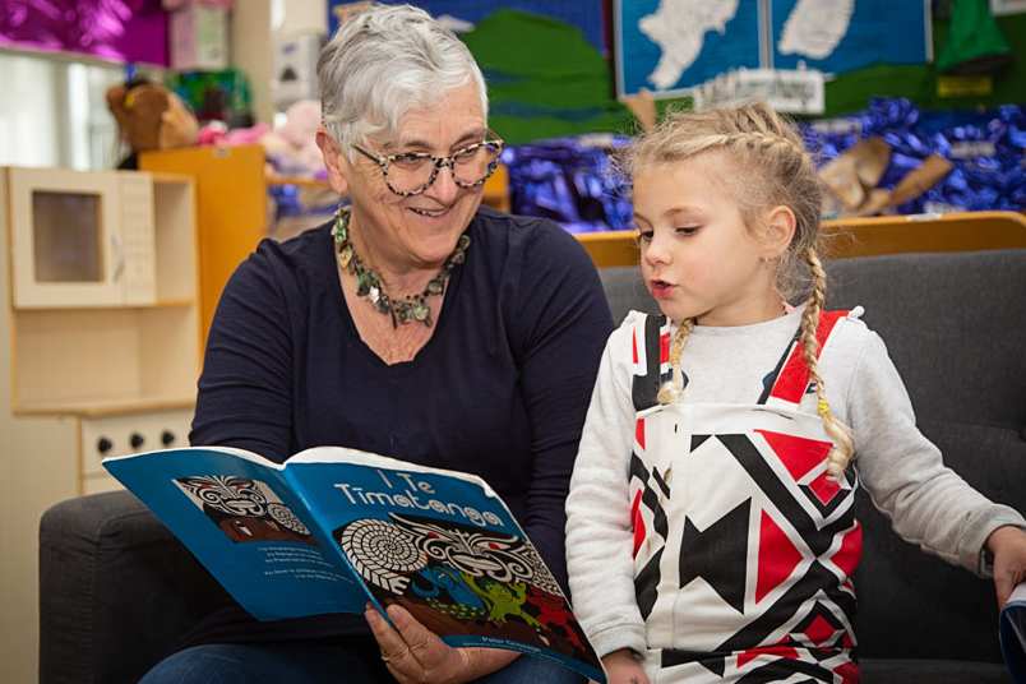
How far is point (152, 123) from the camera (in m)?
3.416
